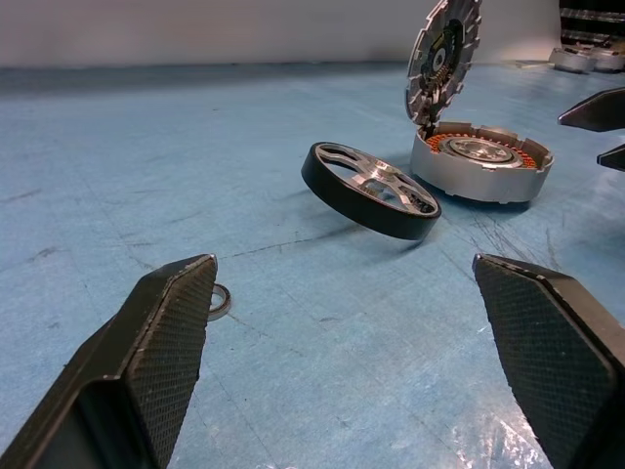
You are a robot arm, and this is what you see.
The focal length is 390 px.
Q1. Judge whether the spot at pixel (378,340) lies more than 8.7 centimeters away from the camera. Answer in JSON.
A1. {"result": true}

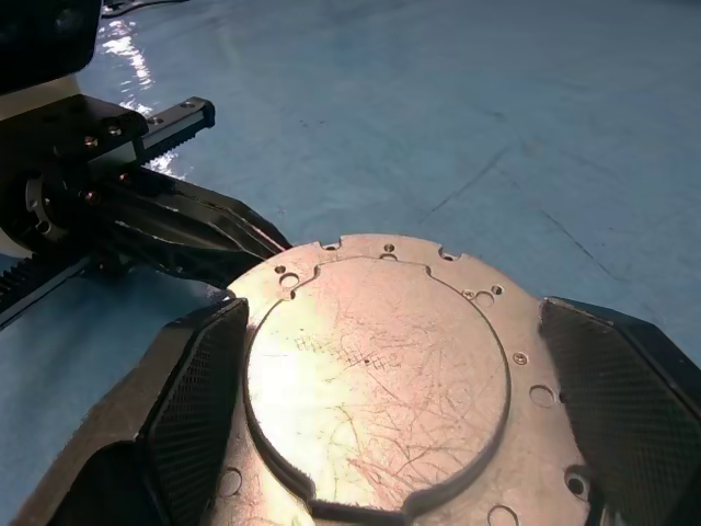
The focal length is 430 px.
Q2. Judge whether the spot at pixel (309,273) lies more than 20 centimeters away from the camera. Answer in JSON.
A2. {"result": false}

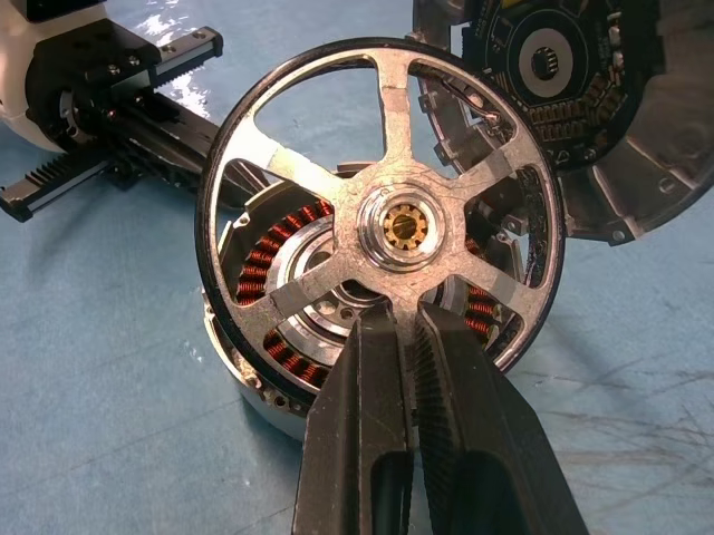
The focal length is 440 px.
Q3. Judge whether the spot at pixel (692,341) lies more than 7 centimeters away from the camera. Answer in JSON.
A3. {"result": true}

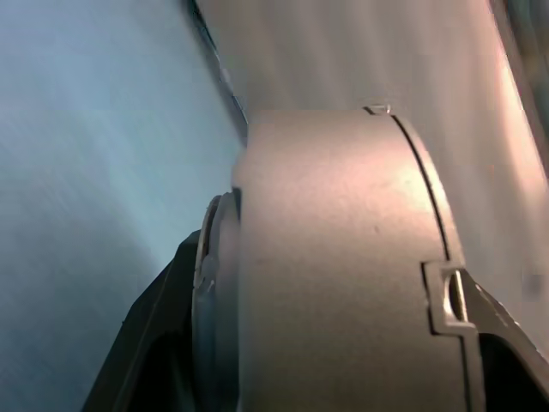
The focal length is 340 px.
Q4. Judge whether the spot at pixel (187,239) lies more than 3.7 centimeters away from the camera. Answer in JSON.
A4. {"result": true}

